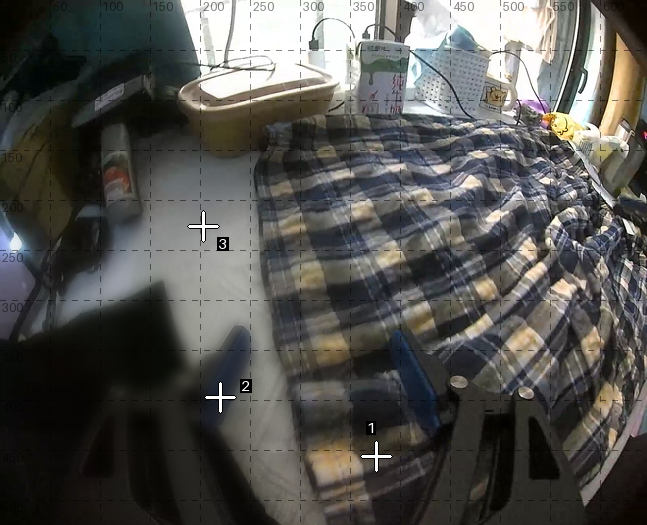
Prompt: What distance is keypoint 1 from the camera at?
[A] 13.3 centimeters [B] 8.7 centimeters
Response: B

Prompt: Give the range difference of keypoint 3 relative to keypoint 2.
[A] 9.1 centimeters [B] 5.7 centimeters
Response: A

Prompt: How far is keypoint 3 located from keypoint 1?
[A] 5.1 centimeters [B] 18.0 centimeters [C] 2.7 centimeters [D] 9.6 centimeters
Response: B

